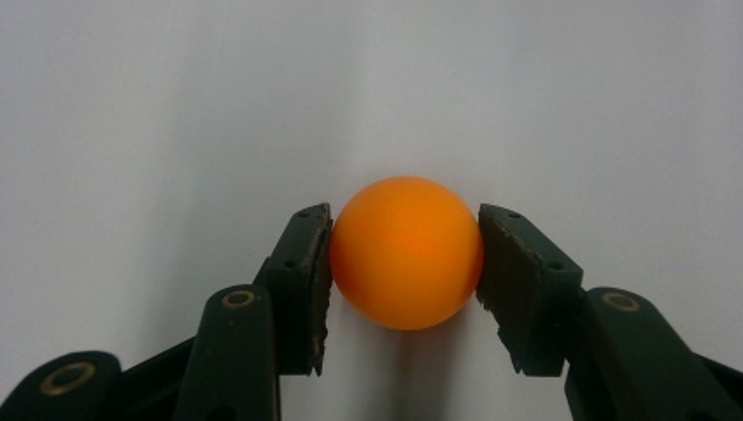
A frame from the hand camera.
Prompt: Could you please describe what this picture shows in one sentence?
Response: A dark two-jawed gripper has a smooth orange ball between its fingers, in front of a plain pale grey-white surface.

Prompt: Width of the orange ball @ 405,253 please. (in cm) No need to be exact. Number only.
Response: 3

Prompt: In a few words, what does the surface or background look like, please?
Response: A plain, pale grey-white surface.

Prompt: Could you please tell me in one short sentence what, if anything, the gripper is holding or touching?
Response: The gripper is touching an orange ball with both of its jaws.

